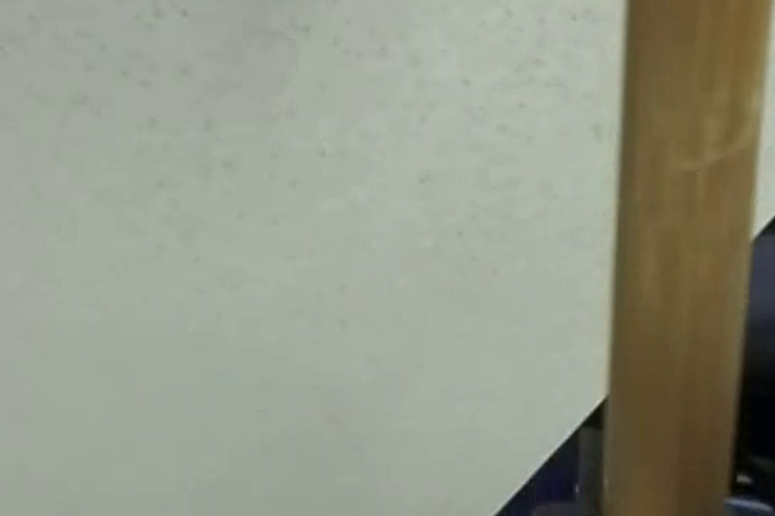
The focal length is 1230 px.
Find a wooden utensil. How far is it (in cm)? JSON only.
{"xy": [692, 226], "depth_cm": 12.8}
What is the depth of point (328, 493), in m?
0.704
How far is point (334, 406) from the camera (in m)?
0.580
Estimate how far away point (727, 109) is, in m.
0.123
